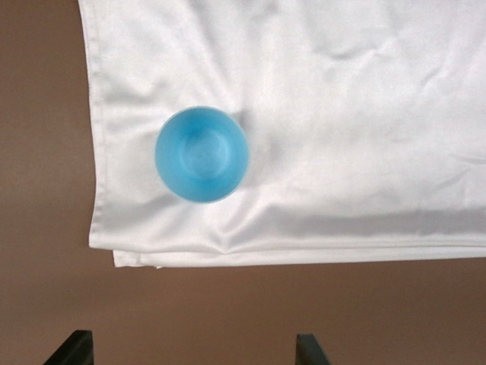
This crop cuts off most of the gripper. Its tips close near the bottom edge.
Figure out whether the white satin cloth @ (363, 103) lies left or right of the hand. Right.
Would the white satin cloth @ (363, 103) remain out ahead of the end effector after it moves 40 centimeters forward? No.
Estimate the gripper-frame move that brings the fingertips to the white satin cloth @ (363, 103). 15.7 centimeters right, 16.1 centimeters up and 19.6 centimeters forward.
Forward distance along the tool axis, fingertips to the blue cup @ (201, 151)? 19.8 centimeters.
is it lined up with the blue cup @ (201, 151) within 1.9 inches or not No.
